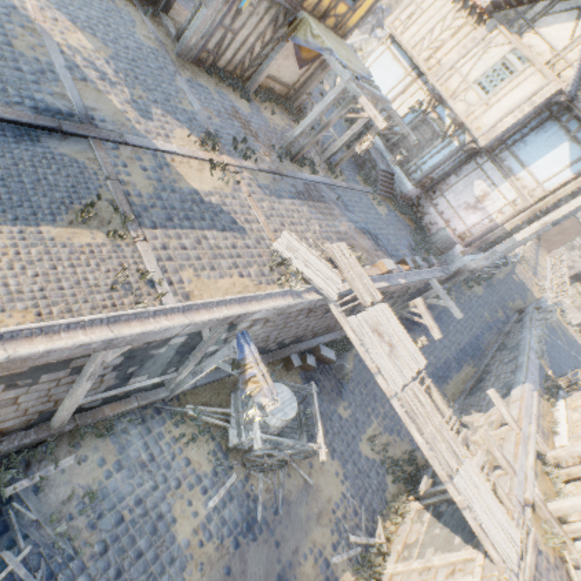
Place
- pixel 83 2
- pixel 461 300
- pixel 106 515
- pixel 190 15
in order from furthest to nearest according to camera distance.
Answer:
pixel 461 300 → pixel 190 15 → pixel 83 2 → pixel 106 515

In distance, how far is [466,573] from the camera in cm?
1080

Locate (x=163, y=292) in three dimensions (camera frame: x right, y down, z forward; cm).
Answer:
(-216, 3, 714)

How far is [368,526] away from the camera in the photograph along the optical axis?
1298 cm

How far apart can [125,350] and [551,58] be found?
18.7m

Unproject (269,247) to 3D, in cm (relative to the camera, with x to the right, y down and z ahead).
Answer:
(-58, -107, 1076)

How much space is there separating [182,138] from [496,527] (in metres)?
11.5

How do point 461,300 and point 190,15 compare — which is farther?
point 461,300

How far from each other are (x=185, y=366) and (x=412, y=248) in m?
12.3

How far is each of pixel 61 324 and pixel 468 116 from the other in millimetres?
18472

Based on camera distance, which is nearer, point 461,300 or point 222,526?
point 222,526

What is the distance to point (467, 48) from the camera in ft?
62.2

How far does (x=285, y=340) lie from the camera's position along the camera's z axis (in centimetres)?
1334

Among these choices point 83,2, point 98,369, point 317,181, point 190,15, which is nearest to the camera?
point 98,369

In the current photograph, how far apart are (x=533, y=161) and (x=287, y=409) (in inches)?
595

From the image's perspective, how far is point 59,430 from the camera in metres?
7.70

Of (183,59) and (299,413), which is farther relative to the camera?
(183,59)

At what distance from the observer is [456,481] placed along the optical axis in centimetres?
1047

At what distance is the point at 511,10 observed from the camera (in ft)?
59.8

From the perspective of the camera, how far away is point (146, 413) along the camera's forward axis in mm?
9641

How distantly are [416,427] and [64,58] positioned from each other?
11470 millimetres

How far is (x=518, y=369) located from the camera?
2033cm

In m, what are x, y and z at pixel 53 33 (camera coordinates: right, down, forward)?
(-5.35, -5.77, 9.11)
